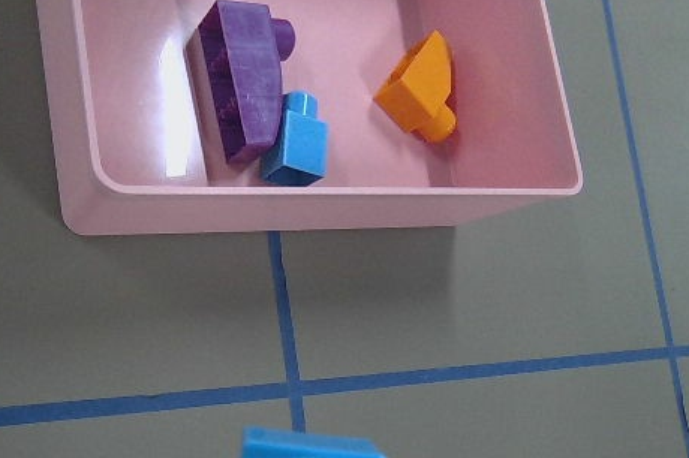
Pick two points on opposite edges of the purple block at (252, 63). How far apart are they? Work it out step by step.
True span ≈ 9.4 cm
Opposite edges: (240, 2), (269, 147)
Span in the image = √((269 − 240)² + (147 − 2)²) = 148 px
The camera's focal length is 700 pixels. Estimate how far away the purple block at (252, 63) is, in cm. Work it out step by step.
Depth = focal length × true span ÷ span in the image = 700 × 9.4 ÷ 148 = 44.5 cm
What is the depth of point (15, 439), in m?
0.365
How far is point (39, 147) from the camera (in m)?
0.397
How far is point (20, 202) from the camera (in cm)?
38.7
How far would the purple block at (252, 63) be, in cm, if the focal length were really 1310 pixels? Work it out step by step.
Depth = focal length × true span ÷ span in the image = 1310 × 9.4 ÷ 148 = 83.2 cm
